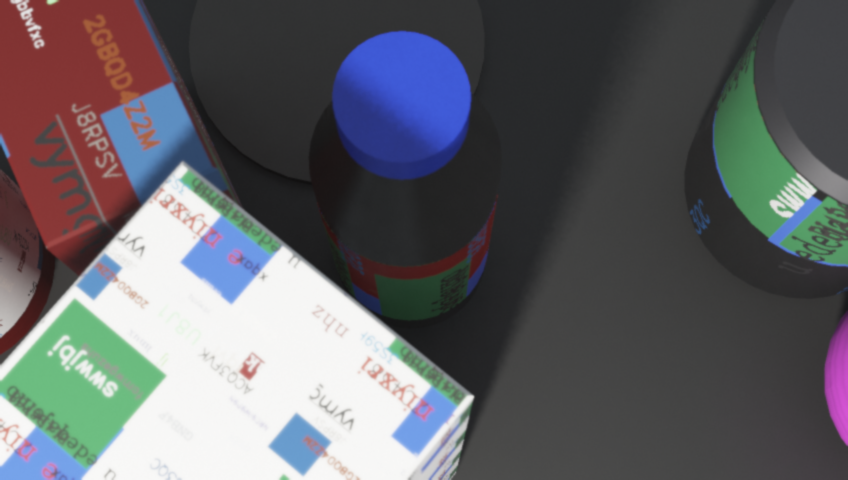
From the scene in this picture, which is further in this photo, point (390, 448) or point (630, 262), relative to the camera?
point (630, 262)

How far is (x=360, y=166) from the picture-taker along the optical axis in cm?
32.2

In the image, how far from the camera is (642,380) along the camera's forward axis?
1.459ft

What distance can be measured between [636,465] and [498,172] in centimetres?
13.4

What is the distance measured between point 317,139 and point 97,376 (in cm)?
10.9

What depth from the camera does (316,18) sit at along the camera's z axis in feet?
1.54

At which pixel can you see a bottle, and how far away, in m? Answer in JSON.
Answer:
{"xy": [406, 179], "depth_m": 0.320}

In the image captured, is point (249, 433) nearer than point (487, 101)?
Yes

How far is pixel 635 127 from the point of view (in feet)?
1.52

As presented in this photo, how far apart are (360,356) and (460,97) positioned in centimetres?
7.5

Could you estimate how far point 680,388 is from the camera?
444 millimetres

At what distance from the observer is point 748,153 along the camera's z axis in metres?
0.37

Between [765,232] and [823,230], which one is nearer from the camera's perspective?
[823,230]

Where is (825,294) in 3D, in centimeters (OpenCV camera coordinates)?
(12.6, 1.7, 44.1)

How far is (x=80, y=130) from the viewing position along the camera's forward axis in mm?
290

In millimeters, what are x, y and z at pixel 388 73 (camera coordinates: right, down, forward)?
(-8, -36, 307)

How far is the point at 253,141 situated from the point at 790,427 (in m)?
0.19

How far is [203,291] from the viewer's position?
10.12 inches
